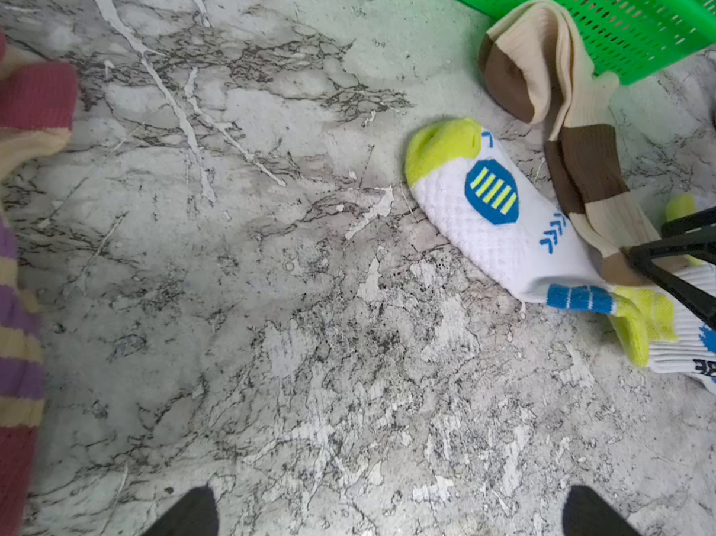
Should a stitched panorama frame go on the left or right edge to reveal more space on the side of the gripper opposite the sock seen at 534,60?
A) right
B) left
B) left
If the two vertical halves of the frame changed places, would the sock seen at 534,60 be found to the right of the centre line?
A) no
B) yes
A) no
